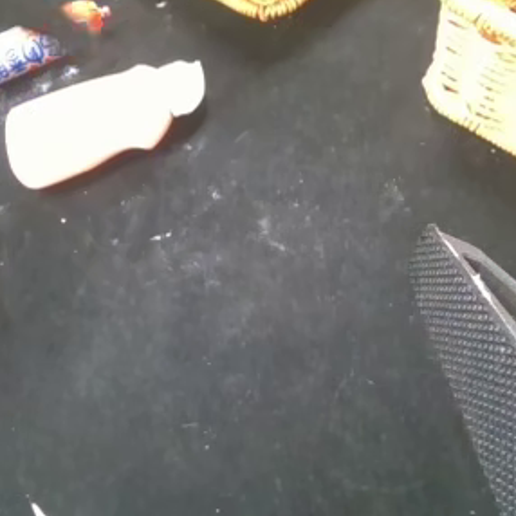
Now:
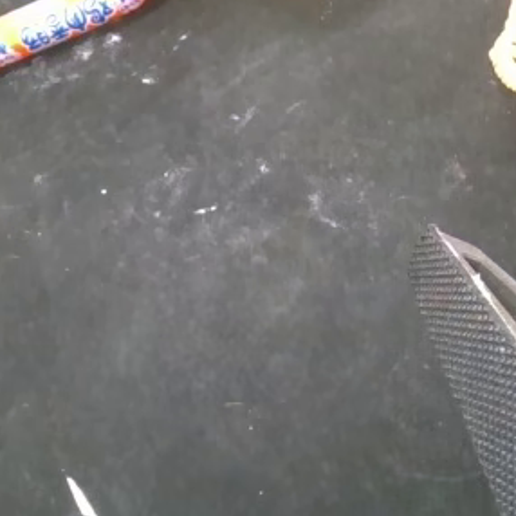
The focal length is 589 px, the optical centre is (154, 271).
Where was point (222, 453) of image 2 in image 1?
[180, 473]
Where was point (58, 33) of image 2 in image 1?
[17, 67]
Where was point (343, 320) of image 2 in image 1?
[292, 340]
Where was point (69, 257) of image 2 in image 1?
[31, 285]
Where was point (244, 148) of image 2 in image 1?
[196, 177]
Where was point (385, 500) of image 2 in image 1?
[334, 513]
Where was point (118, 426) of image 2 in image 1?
[80, 451]
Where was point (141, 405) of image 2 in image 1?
[102, 429]
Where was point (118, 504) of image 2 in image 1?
out of view
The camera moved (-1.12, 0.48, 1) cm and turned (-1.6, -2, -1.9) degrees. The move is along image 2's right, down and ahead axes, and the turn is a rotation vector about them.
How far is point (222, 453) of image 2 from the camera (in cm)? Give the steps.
Same point in image 1: (180, 473)
Lens distortion: small
Corrected for the turn = (180, 473) rotated by (1.6, 2, 1.9) degrees = (194, 456)
Disparity in x = 194 − 222 = -28 px
Pixels from centre = 194 − 154 = 40 px
Depth = (focal length × move right − pixels from centre × move ahead) / disparity = (589 × (-1.12) − 40 × 1) / (-28) = (-659.68 − 40) / (-28) = -699.68 / (-28) = 25.0 cm
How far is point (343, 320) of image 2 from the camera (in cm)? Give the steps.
Same point in image 1: (292, 340)
Lens distortion: small
Corrected for the turn = (292, 340) rotated by (1.6, 2, 1.9) degrees = (311, 329)
Disparity in x = 311 − 343 = -32 px
Pixels from centre = 311 − 154 = 157 px
Depth = (focal length × move right − pixels from centre × move ahead) / disparity = (589 × (-1.12) − 157 × 1) / (-32) = (-659.68 − 157) / (-32) = -816.68 / (-32) = 25.5 cm
